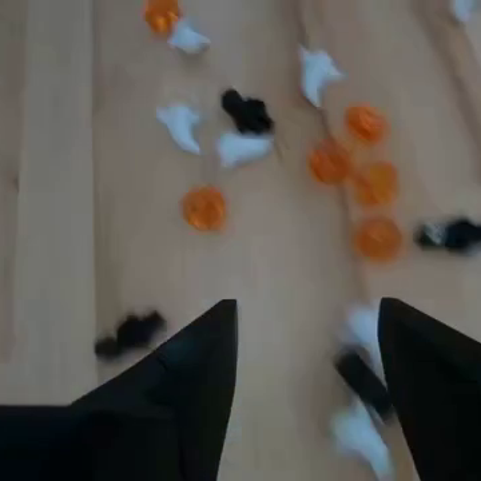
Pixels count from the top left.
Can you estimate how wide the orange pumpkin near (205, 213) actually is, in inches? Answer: I'd estimate 0.9 inches.
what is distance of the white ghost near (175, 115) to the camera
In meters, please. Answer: It's about 0.250 meters away.
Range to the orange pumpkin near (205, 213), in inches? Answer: Approximately 9.1 inches.
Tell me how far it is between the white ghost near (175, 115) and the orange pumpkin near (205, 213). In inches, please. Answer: It's about 2.5 inches.
